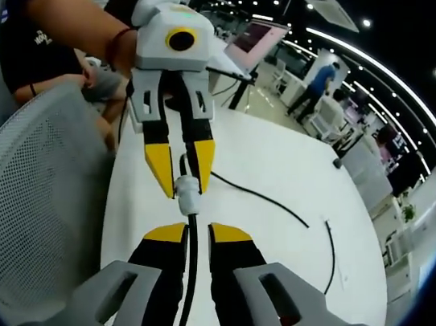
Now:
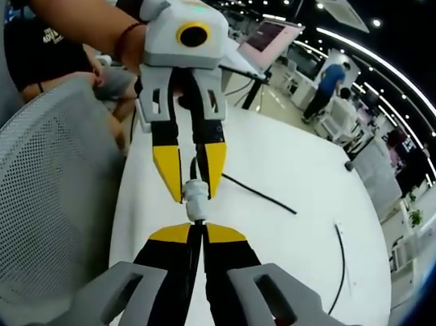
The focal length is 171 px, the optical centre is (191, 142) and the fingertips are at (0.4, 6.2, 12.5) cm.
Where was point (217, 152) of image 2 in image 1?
[206, 149]
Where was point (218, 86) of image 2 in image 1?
[205, 87]
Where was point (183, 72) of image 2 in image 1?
[172, 75]
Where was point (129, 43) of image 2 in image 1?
[121, 48]
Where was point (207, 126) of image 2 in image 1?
[196, 125]
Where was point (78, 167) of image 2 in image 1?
[69, 168]
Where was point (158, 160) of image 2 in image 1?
[150, 158]
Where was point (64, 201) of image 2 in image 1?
[57, 201]
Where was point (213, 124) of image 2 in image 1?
[202, 123]
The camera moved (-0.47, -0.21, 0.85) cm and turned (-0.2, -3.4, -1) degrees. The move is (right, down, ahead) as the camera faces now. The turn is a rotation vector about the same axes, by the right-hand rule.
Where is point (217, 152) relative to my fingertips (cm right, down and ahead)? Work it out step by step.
In image 1: (206, 149)
Lens distortion: small
With the camera's turn undone = (206, 149) rotated by (0.2, 3.4, 1) degrees = (216, 149)
Shift in y = 149 − 152 = -3 px, too small to triangulate
Depth ≈ 14.9 cm
Right of the camera = (x − centre x) × depth ÷ focal length = (217 − 191) × 14.9 ÷ 171 = 2.3 cm
Down from the camera = (y − centre y) × depth ÷ focal length = (152 − 142) × 14.9 ÷ 171 = 0.9 cm
From the fingertips = (right, down, depth) − fingertips = (2.3, 0.9, 14.9) − (0.4, 6.2, 12.5) = (1.9, -5.3, 2.4) cm
Is that point where the fingertips would close? no
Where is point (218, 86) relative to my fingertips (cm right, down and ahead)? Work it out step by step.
In image 1: (205, 87)
Lens distortion: small
With the camera's turn undone = (205, 87) rotated by (0.2, 3.4, 1) degrees = (216, 86)
Shift in x = 216 − 218 = -2 px, too small to triangulate
Depth ≈ 16.4 cm
Right of the camera ≈ 2.7 cm
Down from the camera ≈ -5.7 cm
From the fingertips = (right, down, depth) − fingertips = (2.7, -5.7, 16.4) − (0.4, 6.2, 12.5) = (2.3, -11.9, 3.9) cm
Is that point where the fingertips would close? no
